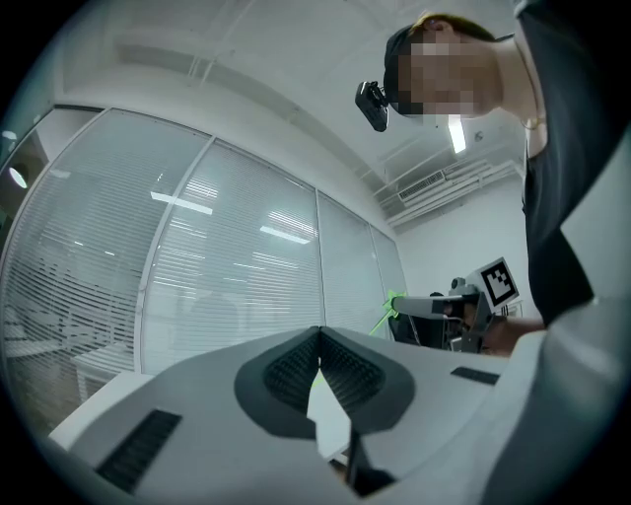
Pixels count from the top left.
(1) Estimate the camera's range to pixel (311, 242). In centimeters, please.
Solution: around 124.2 centimeters
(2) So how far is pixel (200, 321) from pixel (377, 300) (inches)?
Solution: around 65.7 inches
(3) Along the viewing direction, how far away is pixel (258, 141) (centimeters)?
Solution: around 120.3 centimeters
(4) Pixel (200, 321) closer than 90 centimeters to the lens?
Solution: yes
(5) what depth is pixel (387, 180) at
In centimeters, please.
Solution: around 276.7 centimeters
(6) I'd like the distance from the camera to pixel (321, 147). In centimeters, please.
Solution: around 215.2 centimeters
